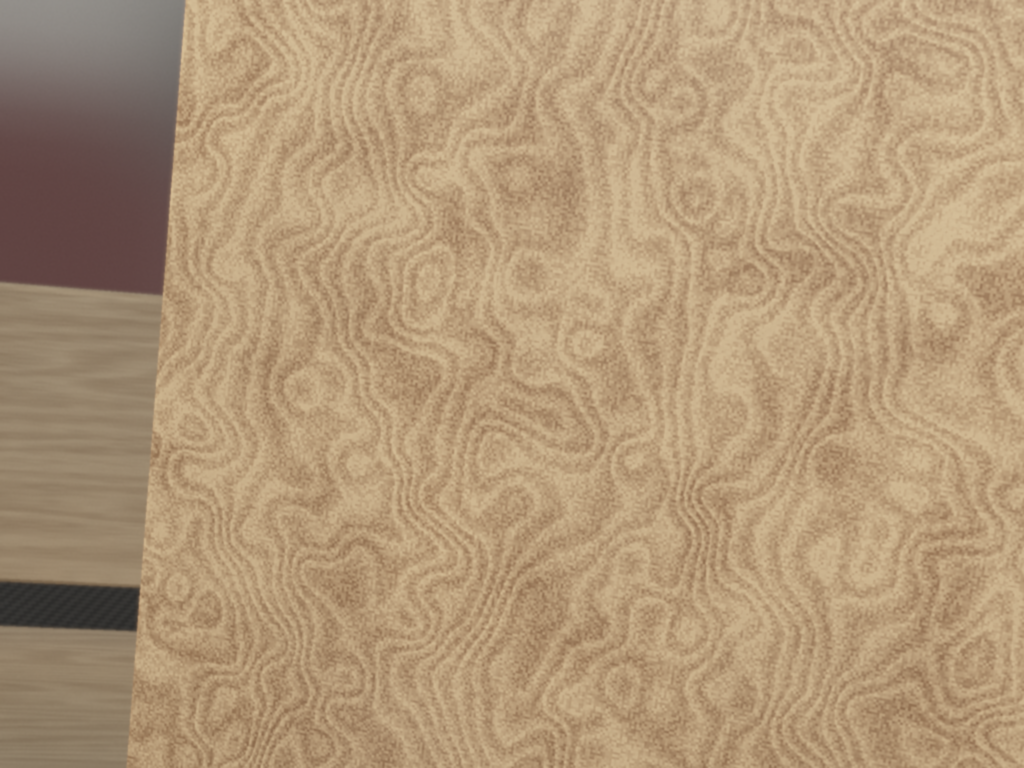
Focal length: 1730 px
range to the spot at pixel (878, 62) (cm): 27.7
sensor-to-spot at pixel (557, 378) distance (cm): 29.8
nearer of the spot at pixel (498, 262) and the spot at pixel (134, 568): spot at pixel (498, 262)
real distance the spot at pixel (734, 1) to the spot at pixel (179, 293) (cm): 11.2
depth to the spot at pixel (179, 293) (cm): 31.4
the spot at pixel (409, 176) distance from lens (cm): 30.0
